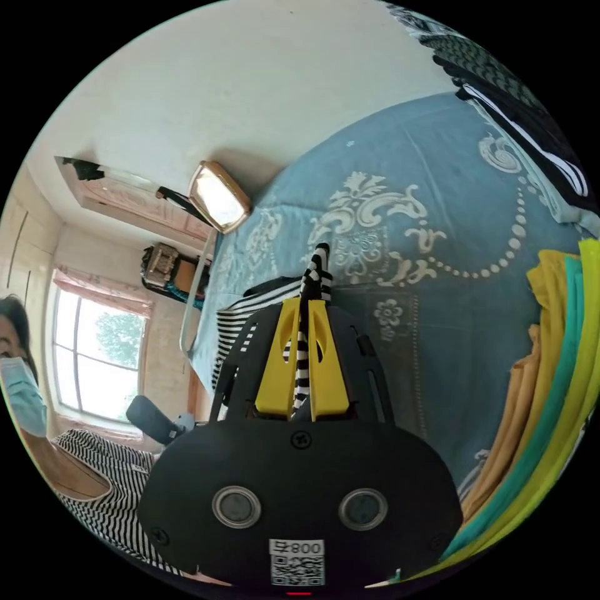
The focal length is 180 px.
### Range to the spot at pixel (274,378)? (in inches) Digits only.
2.8

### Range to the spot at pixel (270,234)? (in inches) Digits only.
23.6

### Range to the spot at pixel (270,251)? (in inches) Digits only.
22.3

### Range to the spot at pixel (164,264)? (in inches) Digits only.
76.4

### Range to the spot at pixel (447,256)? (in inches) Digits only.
7.4

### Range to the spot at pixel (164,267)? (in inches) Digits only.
77.0

